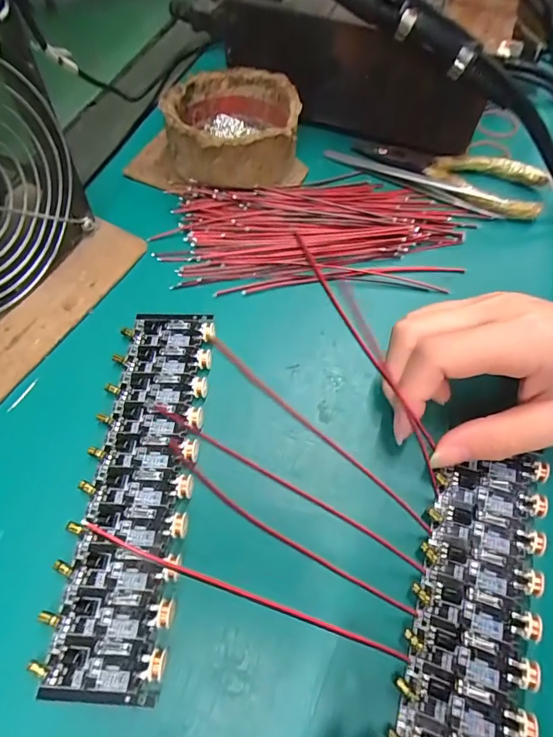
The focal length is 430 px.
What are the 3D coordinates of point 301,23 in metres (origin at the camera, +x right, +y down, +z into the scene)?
(0.015, -0.208, 0.261)

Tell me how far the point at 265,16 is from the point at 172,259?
16.6 cm

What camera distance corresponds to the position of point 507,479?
0.637 feet

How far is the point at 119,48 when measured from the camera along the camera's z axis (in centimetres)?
44.8

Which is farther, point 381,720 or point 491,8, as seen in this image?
point 491,8

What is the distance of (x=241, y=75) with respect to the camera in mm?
286

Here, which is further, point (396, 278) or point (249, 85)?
point (249, 85)

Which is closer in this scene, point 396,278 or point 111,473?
point 111,473

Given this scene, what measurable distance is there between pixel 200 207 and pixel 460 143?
7.36 inches

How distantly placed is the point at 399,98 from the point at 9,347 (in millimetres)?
280

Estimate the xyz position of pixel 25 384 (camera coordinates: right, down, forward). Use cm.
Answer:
(-12.2, 0.8, 21.0)

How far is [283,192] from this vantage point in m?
0.274

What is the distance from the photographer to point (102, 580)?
16.9cm

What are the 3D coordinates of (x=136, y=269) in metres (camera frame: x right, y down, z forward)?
(-0.080, -0.056, 0.247)

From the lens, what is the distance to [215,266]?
0.825ft

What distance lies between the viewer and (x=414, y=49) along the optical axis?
247 mm

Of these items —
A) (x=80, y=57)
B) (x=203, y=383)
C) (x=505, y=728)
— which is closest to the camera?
(x=505, y=728)

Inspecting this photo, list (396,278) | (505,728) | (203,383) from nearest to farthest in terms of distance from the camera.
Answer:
(505,728) → (203,383) → (396,278)

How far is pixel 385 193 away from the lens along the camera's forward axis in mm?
292

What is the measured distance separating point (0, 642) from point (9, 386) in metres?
0.108

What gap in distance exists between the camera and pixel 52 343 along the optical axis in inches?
8.73

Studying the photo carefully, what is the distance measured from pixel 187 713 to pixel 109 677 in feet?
0.101

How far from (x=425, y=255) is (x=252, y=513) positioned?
18.5 cm
